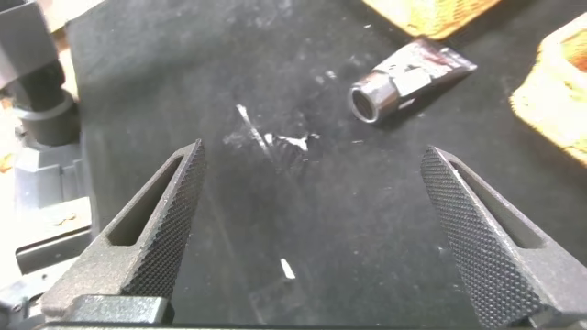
Can you see whether the point at (380, 101) or the point at (305, 36) is farther from the camera?
=> the point at (305, 36)
Which one is deeper in the image, the point at (46, 122) or the point at (519, 40)?
=> the point at (46, 122)
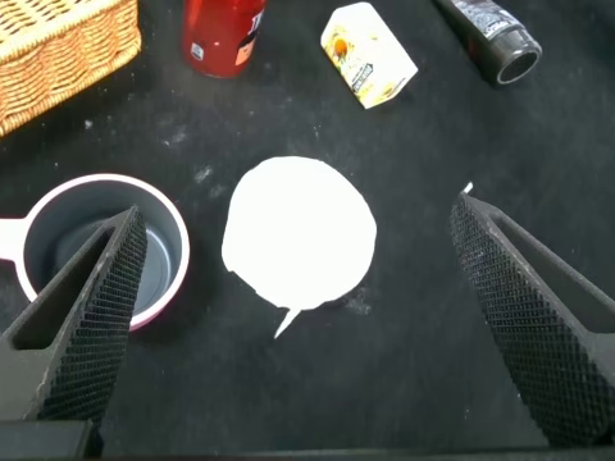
Can you see whether the point at (30, 80) or the point at (501, 46) is farther from the camera?
=> the point at (501, 46)
Which one is deeper in the image, the point at (322, 269) or the point at (590, 354)?
=> the point at (322, 269)
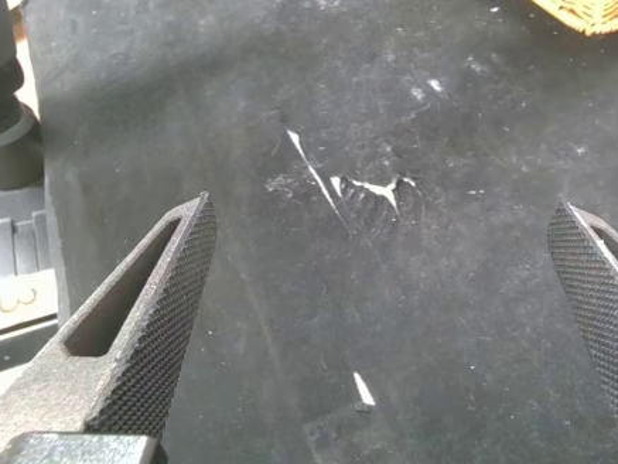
Can you see whether the point at (219, 78) or the point at (447, 294) is farther from the camera?
=> the point at (219, 78)
Which one is deeper in the image, the point at (111, 16) or the point at (502, 31)?
=> the point at (111, 16)
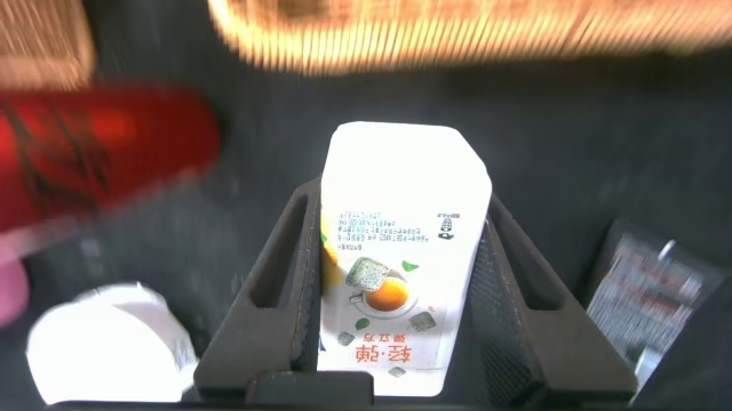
Can you see whether the point at (623, 154) or the point at (119, 134) is farther from the camera?
=> the point at (623, 154)
Which one is deeper in the image, the point at (122, 315) or the point at (501, 54)?
=> the point at (122, 315)
